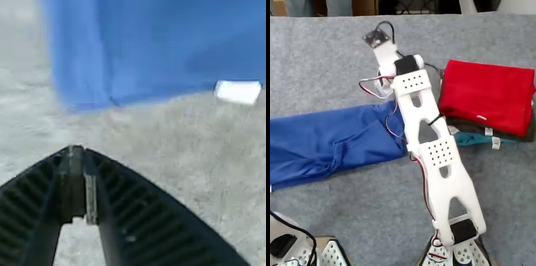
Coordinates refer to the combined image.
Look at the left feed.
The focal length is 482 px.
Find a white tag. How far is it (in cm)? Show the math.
Location: (236, 92)
Edge pixels: (213, 92), (260, 92)
Span in pixels = 260 - 213 = 47 px
Real span ~ 1.8 cm
Depth = focal length * real span / span in pixels = 482 * 1.8 / 47 = 18.5 cm
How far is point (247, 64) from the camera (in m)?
0.176
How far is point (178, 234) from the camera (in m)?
0.091
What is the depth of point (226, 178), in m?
0.204
